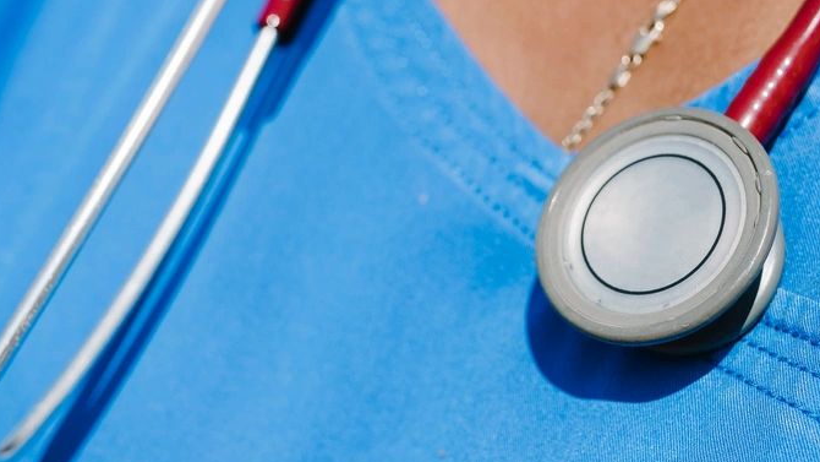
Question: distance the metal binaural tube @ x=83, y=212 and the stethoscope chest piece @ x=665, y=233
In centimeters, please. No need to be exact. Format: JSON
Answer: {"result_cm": 12}

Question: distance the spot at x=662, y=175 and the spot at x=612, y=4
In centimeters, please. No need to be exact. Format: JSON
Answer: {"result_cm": 6}

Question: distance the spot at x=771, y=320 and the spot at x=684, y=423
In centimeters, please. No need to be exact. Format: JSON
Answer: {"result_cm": 2}

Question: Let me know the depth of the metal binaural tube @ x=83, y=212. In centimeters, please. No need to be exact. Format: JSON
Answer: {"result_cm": 47}

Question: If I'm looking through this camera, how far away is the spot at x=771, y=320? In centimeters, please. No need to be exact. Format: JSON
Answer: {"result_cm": 41}

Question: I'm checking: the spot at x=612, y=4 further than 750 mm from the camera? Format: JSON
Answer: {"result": false}

